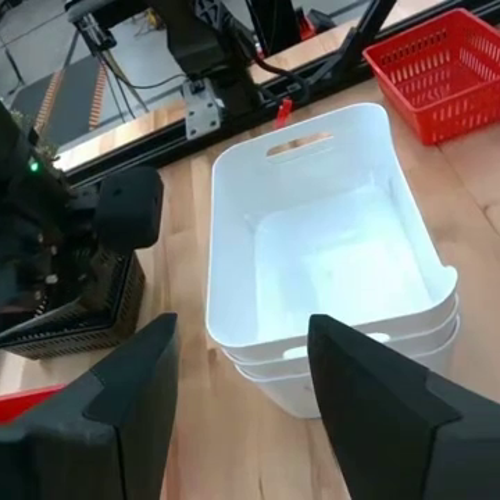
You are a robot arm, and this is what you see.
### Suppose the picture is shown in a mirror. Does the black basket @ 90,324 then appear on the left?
no

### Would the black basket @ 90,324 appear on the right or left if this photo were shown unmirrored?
left

